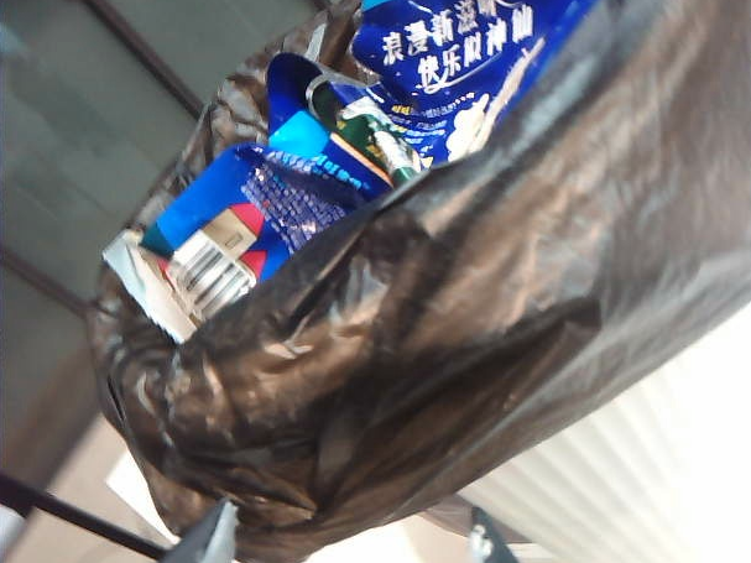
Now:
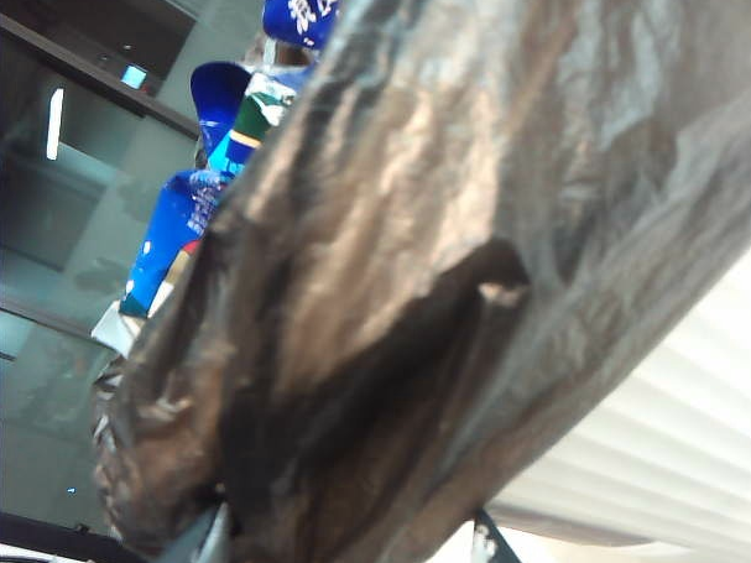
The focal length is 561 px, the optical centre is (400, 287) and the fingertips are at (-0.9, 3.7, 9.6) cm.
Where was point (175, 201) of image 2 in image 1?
[235, 166]
